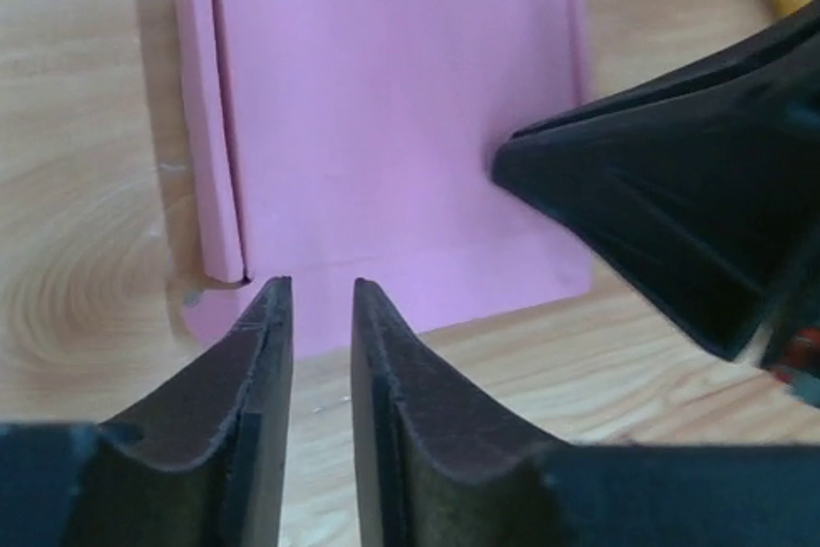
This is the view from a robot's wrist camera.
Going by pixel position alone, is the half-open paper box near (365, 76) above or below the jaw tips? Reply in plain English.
The half-open paper box near (365, 76) appears above the jaw tips in the frame.
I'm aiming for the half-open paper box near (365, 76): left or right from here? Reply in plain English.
Relative to the gripper, the half-open paper box near (365, 76) is on the right.
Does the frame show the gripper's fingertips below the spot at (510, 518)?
No.
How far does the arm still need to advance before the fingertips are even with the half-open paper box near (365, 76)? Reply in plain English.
Along the gripper's pointing direction, the half-open paper box near (365, 76) lies ahead of the fingertips by 75 mm.
